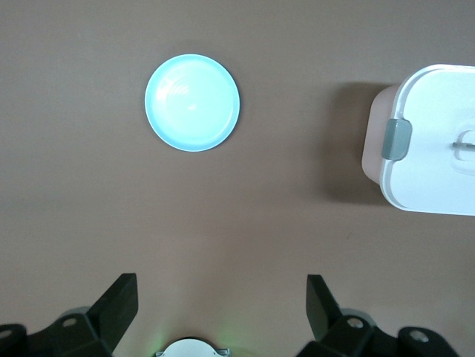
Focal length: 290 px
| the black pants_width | not in view |
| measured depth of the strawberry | can't see any strawberry |
